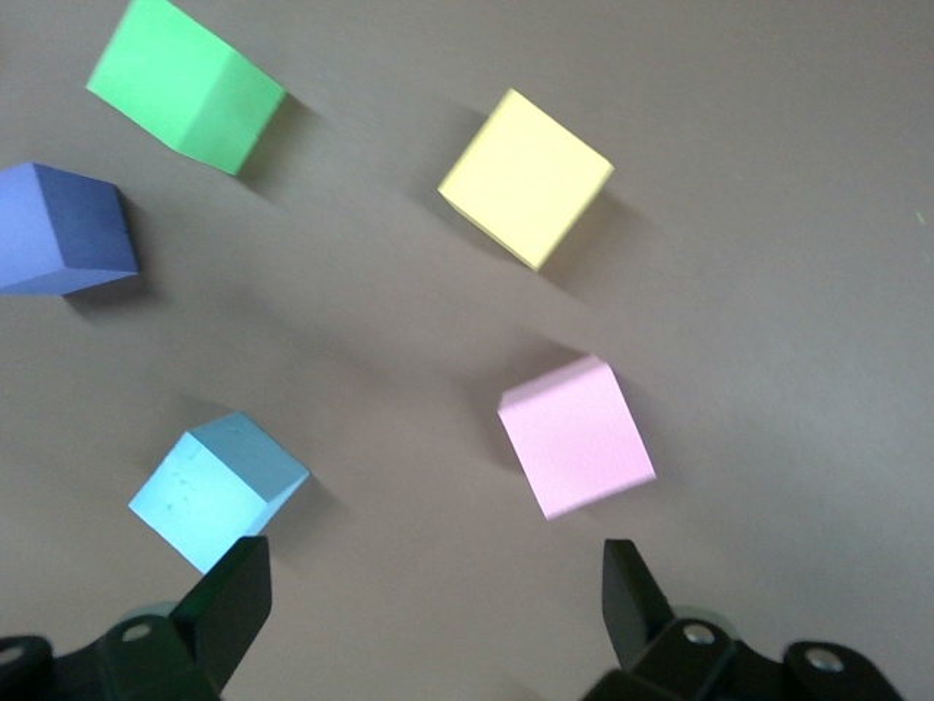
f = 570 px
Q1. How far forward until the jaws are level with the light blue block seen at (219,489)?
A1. 14.5 cm.

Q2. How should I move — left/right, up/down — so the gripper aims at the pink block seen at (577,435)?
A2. 6.3 cm right, 1.2 cm up.

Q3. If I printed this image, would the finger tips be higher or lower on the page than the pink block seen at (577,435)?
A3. Lower.

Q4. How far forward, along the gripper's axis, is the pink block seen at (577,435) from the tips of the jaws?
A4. 12.0 cm.

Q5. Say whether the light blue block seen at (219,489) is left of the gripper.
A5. Yes.

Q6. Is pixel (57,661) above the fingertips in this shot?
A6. No.

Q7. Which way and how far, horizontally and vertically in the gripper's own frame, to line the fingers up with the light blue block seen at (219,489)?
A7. 12.9 cm left, 2.4 cm down.

